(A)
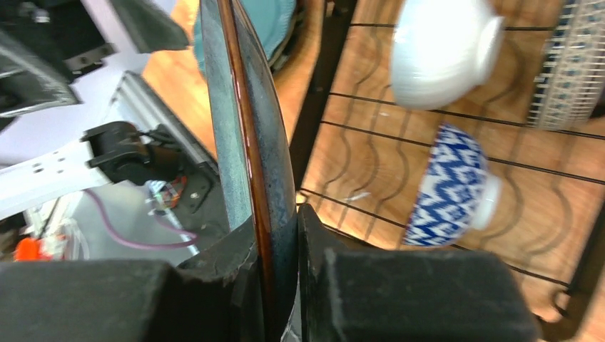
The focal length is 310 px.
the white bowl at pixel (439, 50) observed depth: 236 millimeters.
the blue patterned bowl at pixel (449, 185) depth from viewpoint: 224 millimeters.
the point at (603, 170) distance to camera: 262 millimeters.
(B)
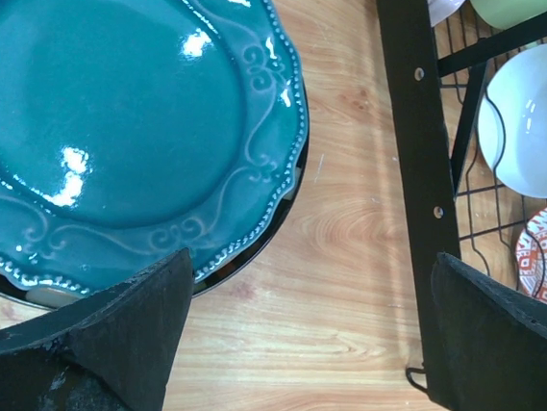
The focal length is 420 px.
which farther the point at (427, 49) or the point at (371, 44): The point at (371, 44).
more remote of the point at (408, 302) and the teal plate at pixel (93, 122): The point at (408, 302).
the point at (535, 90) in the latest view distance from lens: 325 millimeters.
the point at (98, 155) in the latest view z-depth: 226 millimeters.
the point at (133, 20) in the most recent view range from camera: 235 millimeters.
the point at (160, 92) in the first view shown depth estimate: 630 millimeters.
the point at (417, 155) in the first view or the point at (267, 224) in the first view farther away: The point at (417, 155) in the first view.
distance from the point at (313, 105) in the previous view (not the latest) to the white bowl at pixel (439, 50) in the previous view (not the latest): 165 millimeters.
